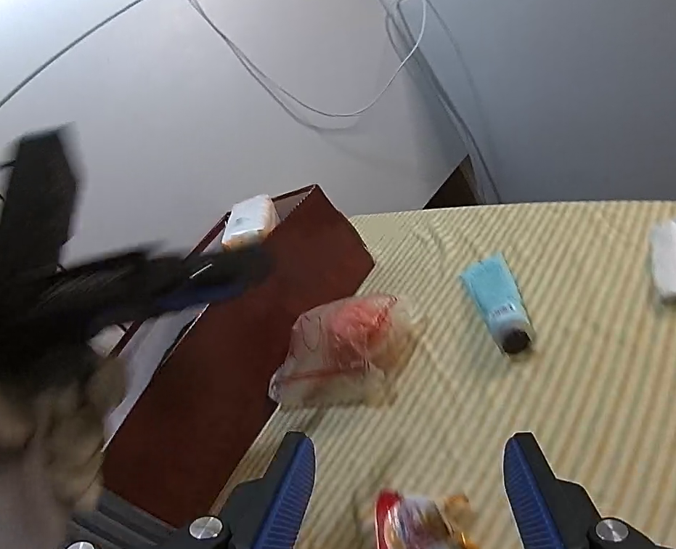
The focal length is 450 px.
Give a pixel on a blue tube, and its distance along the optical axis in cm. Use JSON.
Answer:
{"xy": [495, 304], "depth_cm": 26.4}

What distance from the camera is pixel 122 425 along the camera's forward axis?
0.908ft

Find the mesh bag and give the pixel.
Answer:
(348, 348)

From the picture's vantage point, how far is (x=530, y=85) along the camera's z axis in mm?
596

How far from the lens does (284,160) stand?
0.572 meters

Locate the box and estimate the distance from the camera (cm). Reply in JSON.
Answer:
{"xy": [253, 346], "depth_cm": 34.9}

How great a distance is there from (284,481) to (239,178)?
489mm

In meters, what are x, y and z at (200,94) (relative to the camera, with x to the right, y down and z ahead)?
(-0.171, -0.218, 0.496)

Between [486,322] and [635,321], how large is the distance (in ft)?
0.302

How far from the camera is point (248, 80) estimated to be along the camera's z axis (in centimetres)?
53.1

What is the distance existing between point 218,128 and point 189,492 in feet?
1.318

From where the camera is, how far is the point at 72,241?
424 millimetres

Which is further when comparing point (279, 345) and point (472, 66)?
point (472, 66)

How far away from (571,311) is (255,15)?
0.529 meters

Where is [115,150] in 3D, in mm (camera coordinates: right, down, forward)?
(-251, -141, 445)

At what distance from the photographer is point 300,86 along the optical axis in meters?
0.575

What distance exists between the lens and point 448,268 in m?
0.353

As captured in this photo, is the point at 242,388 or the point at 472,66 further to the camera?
the point at 472,66

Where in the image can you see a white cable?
[289, 90]

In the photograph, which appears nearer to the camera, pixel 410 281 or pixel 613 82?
pixel 410 281

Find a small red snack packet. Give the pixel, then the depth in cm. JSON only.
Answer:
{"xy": [417, 537], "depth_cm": 18.4}

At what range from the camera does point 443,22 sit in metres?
0.612
